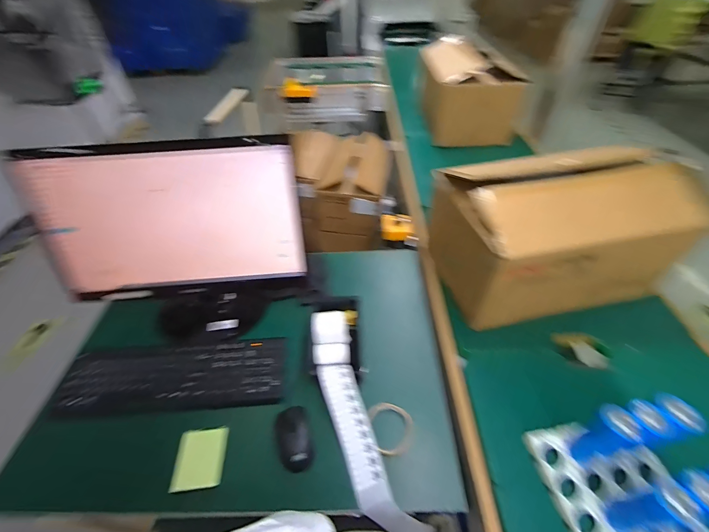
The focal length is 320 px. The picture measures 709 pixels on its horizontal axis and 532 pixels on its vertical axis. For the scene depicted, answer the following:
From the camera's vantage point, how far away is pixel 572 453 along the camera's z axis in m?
0.515

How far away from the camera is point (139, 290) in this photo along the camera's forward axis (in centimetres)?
73.0

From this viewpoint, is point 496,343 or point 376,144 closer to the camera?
point 496,343

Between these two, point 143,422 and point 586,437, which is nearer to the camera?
point 586,437

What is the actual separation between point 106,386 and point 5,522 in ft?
0.743

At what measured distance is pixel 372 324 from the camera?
2.839 ft

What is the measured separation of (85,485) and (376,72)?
91.31 inches

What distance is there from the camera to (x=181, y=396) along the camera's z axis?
64.6cm

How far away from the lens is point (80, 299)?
709 mm

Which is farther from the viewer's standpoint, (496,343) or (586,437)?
(496,343)

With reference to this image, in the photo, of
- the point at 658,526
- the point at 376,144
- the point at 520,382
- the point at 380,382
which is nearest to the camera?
the point at 658,526

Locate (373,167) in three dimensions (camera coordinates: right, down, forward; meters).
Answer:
(0.086, -0.441, 1.445)

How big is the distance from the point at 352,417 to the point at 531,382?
374 millimetres

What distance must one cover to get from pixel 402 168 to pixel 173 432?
3.320ft

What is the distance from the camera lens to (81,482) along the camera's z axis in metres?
0.579

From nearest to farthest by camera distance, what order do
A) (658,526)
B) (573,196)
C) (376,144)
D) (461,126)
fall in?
(658,526) < (573,196) < (461,126) < (376,144)

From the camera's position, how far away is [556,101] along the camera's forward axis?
1202 mm

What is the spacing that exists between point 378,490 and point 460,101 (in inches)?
47.21

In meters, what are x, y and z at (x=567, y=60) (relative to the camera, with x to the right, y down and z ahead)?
(0.749, -0.721, 1.136)

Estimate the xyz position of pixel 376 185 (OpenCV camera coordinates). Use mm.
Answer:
(97, -359, 1452)

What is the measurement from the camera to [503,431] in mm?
663

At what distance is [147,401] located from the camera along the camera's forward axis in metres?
0.637

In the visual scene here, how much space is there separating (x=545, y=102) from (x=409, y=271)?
0.936 meters
